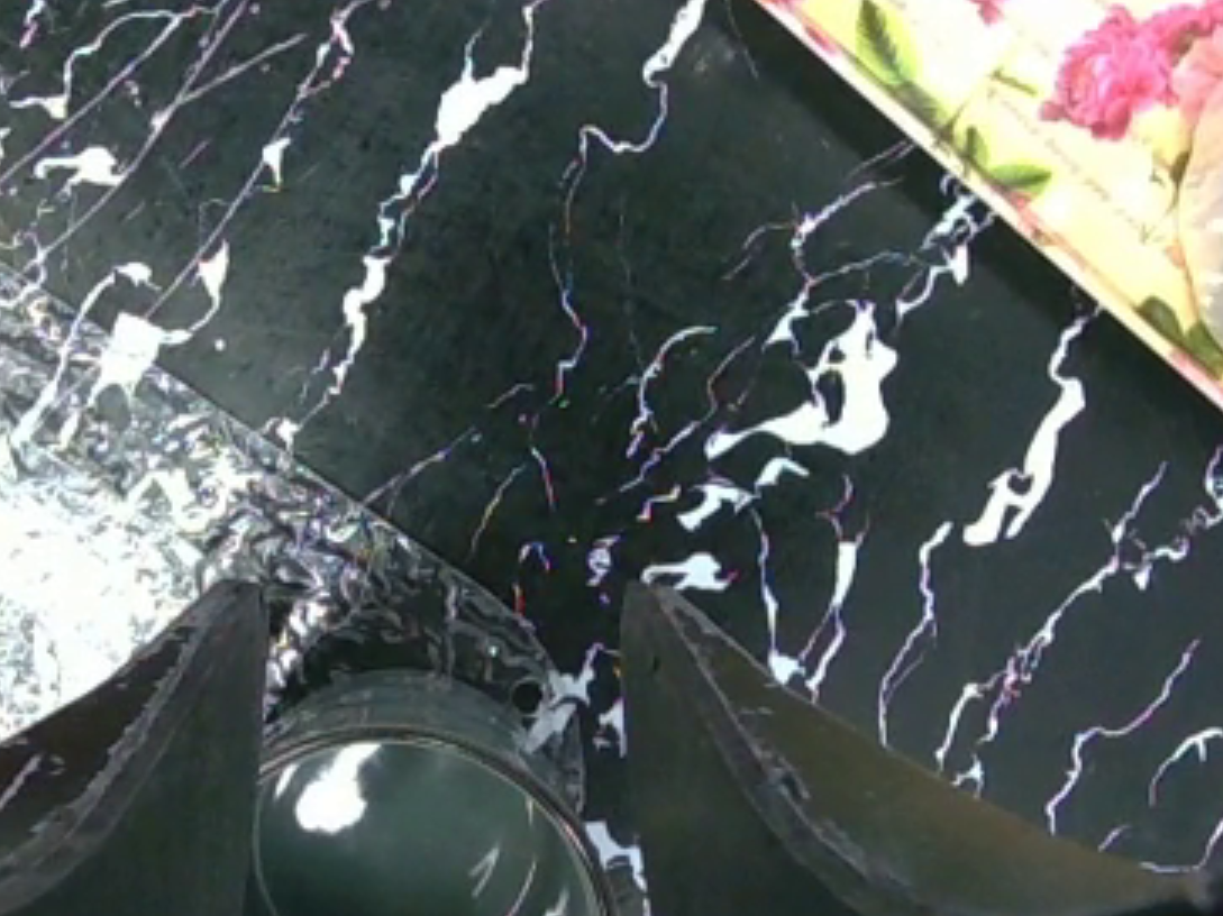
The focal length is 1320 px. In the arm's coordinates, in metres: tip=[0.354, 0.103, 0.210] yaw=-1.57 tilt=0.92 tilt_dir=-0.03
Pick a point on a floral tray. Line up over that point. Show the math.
Floral tray: pixel (1083, 31)
Going straight down, the gripper lands at: (427, 558)
Offset right in the picture ~ 0.173 m
Offset up in the picture ~ 0.139 m
Picture right, in the arm's axes = (cos(yaw), sin(yaw)) = (cos(-1.57), sin(-1.57)) = (0.001, -1.000)
Picture up, in the arm's axes = (-sin(yaw), cos(yaw)) = (1.000, 0.001)
Move = offset right * picture right + offset up * picture up = 0.173 * (0.001, -1.000) + 0.139 * (1.000, 0.001) = (0.139, -0.173) m
Goal = tip + move = (0.354, 0.103) + (0.139, -0.173) = (0.493, -0.070) m
Distance to move = sqrt(0.139**2 + (-0.173)**2) = 0.222 m
Lined up to begin with (within 0.02 m)? 0.222 >= 0.02, so no
